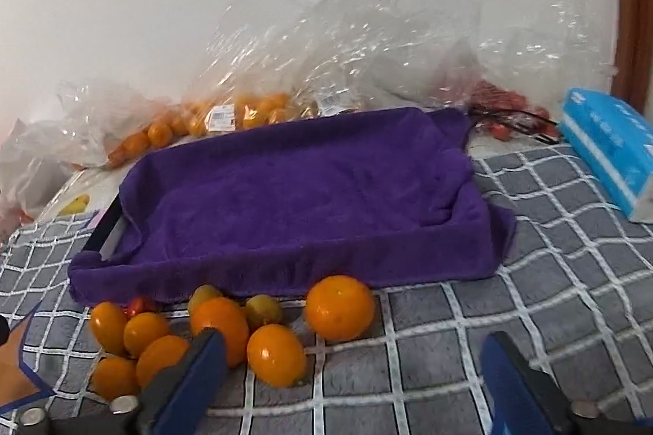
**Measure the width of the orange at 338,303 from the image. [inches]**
about 1.6 inches

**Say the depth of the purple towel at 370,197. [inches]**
about 11.6 inches

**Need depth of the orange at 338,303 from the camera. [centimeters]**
about 19.6 centimeters

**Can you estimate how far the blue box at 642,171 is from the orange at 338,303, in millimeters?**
about 256 millimeters

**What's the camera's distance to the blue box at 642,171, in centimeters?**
about 21.1 centimeters

